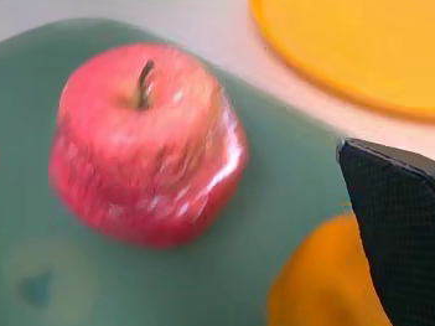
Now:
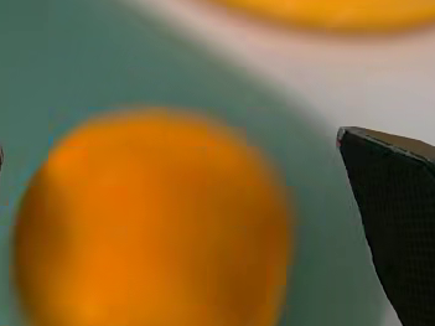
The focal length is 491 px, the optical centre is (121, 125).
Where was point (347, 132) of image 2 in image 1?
on the gripper
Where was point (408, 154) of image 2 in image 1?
on the gripper
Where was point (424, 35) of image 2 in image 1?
out of view
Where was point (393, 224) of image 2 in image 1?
on the gripper
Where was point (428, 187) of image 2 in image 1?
on the gripper
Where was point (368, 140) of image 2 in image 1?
on the gripper
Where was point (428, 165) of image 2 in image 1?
on the gripper
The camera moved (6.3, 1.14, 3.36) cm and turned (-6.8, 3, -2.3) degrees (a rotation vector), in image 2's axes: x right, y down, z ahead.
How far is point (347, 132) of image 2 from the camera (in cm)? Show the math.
Match in image 1: it moves with the camera, so can't triangulate
Depth ≈ 9.8 cm
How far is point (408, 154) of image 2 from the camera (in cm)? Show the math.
Match in image 1: it moves with the camera, so can't triangulate
Depth ≈ 7.8 cm
